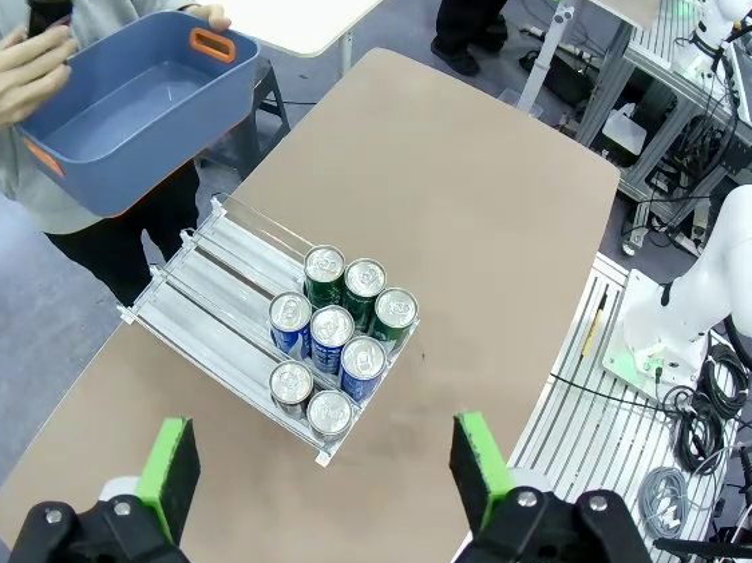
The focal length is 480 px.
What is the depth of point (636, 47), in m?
1.29
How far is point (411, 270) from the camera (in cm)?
74.8
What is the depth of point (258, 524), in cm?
58.3
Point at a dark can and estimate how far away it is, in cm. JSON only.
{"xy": [364, 274], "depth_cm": 58.5}
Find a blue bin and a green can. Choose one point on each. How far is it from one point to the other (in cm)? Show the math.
Blue bin: at (153, 94), depth ≈ 60.9 cm
Green can: at (325, 261), depth ≈ 59.4 cm
Gap in the image plane ≈ 33.5 cm
Depth gap = 60.9 − 59.4 = 1.5 cm
Distance = √(gap in the image plane² + depth gap²) = √(33.5² + 1.5²) = 33.5 cm
